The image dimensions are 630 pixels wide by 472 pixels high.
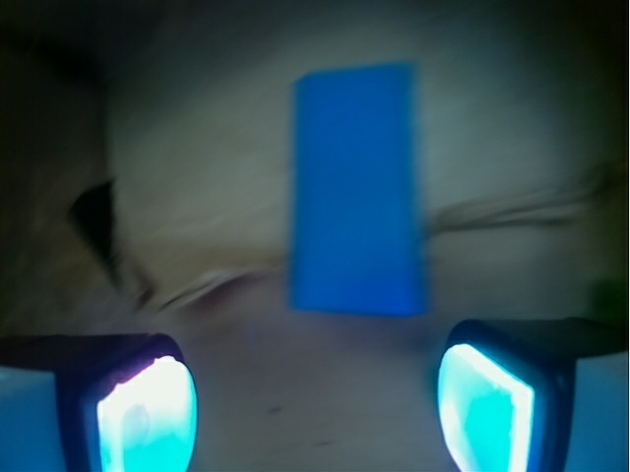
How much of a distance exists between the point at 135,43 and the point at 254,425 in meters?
0.142

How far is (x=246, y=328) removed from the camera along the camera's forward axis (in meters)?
0.109

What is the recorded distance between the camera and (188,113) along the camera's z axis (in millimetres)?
109

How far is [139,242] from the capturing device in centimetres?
10.9

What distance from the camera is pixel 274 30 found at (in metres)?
0.105

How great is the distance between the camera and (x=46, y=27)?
0.091m

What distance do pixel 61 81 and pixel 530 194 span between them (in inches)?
6.09

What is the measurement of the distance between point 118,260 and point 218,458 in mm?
78

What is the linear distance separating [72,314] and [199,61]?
0.097m

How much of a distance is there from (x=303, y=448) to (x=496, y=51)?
141mm

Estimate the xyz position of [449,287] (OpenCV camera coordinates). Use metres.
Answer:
(0.045, 0.014, 0.097)

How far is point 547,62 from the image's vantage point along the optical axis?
0.294ft

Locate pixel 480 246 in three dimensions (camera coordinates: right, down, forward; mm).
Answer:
(54, 2, 94)

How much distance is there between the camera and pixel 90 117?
0.375 ft

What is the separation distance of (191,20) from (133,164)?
0.055m

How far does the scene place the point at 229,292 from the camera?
109 millimetres

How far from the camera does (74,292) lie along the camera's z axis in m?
0.106

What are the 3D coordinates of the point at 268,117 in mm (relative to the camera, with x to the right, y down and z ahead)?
(-10, -40, 105)
